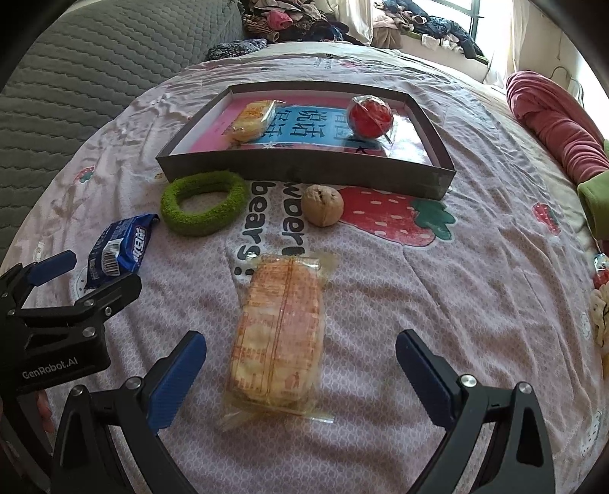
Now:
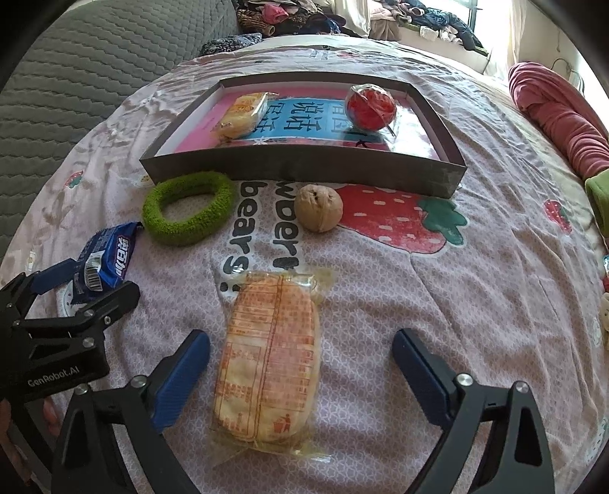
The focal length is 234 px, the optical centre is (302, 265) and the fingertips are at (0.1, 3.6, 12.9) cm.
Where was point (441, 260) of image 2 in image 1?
[430, 252]
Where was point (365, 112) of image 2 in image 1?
[364, 121]
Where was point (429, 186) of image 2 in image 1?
[421, 189]
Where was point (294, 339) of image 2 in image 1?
[303, 308]
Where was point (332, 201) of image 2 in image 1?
[334, 199]
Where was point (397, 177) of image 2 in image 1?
[392, 180]
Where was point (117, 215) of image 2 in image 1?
[132, 208]
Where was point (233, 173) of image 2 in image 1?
[244, 173]
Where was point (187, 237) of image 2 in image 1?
[203, 228]
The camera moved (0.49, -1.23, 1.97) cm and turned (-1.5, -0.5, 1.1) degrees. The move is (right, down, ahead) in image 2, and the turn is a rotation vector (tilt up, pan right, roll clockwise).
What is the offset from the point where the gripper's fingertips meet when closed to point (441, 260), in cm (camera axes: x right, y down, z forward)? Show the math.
In image 1: (430, 252)
Lens distortion: significant, but it mostly cancels in the depth
Without the rotation = (430, 252) rotated by (1.5, 0.5, -1.1) degrees = (433, 243)
Parallax in y = 243 - 260 = -17 px
Pixels from centre = 243 - 265 = -22 px
Depth = (focal length * move down - pixels from centre * move ahead) / parallax = (234 * (-1.23) - (-22) * 1.97) / (-17) = (-287.82 - (-43.34)) / (-17) = -244.48 / (-17) = 14.4 cm
Right of the camera ≈ 9.8 cm
Down from the camera ≈ -0.4 cm
Offset = (right, down, depth) - fingertips = (9.8, -0.4, 14.4) - (0.1, 3.6, 12.9) = (9.7, -4.0, 1.5) cm
Is that point where the fingertips would close? no
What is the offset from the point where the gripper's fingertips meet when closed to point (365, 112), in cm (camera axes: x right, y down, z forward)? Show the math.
In image 1: (364, 121)
Lens distortion: too large to triangulate
Estimated depth ≈ 17.4 cm
Right of the camera ≈ 5.7 cm
Down from the camera ≈ -14.0 cm
Offset = (right, down, depth) - fingertips = (5.7, -14.0, 17.4) - (0.1, 3.6, 12.9) = (5.6, -17.6, 4.5) cm
Is that point where the fingertips would close? no
